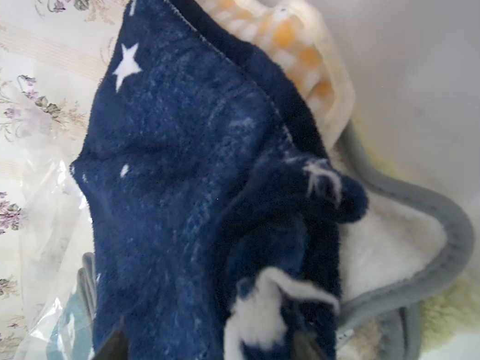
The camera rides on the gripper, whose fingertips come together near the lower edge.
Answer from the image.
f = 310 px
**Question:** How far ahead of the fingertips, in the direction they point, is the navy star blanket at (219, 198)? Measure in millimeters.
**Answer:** 60 millimeters.

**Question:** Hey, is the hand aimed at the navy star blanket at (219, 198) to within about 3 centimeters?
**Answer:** Yep.

